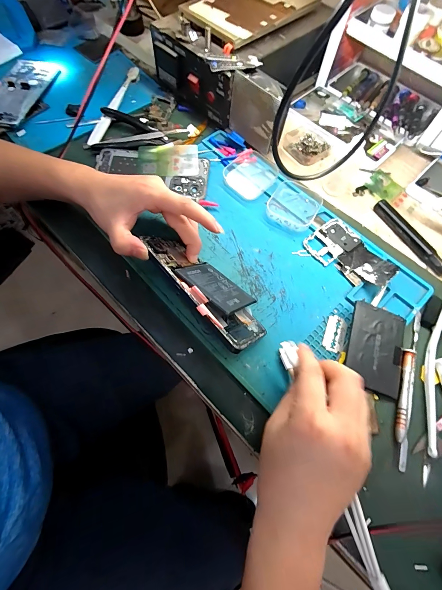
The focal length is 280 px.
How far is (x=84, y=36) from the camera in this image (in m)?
0.526

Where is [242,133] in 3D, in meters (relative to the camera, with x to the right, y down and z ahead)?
(0.032, -0.247, 0.432)

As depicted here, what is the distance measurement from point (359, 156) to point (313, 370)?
0.354 meters

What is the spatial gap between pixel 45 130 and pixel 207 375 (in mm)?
453

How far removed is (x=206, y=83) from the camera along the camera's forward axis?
40.6 cm

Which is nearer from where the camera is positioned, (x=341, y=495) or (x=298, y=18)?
(x=341, y=495)

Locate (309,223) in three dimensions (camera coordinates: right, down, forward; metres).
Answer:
(0.118, -0.095, 0.374)

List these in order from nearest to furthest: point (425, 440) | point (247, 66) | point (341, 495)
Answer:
point (341, 495)
point (425, 440)
point (247, 66)

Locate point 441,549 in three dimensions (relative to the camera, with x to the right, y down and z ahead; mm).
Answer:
(188, 217, 240)

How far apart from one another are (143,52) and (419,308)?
2.065 ft

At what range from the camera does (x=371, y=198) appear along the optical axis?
1.352 ft

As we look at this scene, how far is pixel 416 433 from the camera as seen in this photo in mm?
280

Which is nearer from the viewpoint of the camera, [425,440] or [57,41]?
[425,440]

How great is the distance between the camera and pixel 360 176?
1.371 ft

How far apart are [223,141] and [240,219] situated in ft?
0.482

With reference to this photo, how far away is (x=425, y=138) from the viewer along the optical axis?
43.3cm

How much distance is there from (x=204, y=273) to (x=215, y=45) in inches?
13.39

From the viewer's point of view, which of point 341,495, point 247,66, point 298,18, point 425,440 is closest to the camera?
point 341,495

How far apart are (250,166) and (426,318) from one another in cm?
30.4

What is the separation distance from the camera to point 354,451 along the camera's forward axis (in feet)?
0.636

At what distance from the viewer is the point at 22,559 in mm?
361

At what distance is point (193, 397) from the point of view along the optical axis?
3.251 ft

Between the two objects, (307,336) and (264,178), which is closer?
(307,336)
